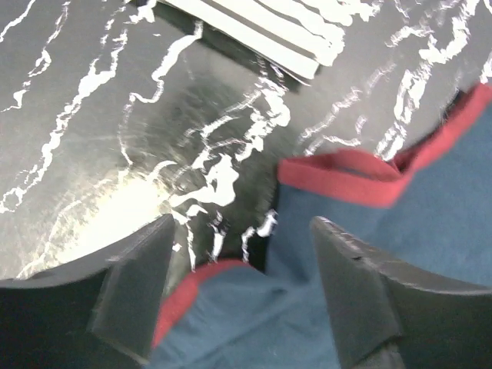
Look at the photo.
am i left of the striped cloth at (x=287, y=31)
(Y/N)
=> Y.
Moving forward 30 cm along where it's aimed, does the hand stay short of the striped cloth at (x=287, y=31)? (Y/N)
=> N.
